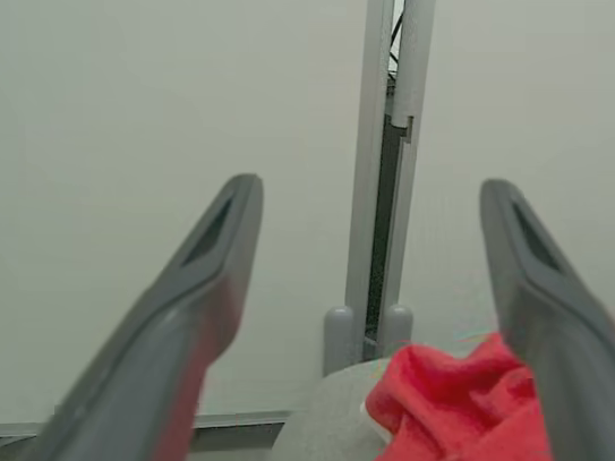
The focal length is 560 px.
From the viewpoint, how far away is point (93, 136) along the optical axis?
640 millimetres

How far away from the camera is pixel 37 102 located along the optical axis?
0.62 m

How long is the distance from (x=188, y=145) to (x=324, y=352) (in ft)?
1.10

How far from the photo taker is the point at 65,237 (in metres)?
0.69

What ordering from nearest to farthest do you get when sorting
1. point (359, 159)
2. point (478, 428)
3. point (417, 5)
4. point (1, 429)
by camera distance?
point (478, 428) < point (417, 5) < point (359, 159) < point (1, 429)

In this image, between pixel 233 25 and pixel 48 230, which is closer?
pixel 233 25

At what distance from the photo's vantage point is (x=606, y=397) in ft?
0.21

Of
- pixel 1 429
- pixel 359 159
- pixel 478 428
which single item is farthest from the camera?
pixel 1 429

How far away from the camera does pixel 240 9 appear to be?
1.940 ft

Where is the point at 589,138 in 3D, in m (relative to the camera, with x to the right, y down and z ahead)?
(0.363, -0.116, 0.670)

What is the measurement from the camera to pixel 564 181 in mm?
693

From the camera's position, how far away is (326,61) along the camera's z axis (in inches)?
24.37

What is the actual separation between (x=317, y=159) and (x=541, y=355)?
597 mm

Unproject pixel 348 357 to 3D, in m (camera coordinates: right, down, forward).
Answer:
(0.057, 0.172, 0.781)

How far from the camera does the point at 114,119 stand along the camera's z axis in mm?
634

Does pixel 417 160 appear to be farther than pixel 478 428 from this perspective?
Yes

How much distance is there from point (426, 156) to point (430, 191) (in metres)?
0.05

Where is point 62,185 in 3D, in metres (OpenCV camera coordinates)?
(-0.276, -0.053, 0.662)

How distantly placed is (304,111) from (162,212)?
8.11 inches

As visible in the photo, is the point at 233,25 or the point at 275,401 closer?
the point at 233,25

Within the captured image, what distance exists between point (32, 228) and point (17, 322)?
0.420 ft

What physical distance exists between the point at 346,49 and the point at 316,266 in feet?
0.91

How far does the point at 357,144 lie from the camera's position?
26.07 inches
